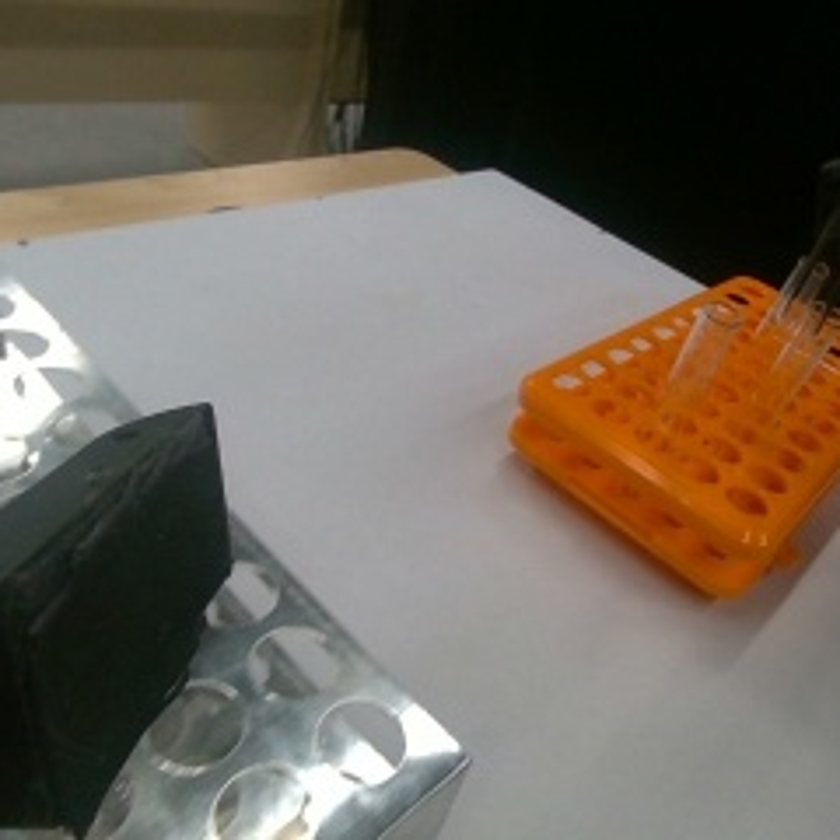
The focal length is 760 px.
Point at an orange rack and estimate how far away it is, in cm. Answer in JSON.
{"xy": [705, 481], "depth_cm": 31.6}
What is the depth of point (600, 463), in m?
0.316
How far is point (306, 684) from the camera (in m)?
0.165
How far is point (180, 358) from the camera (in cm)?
36.0
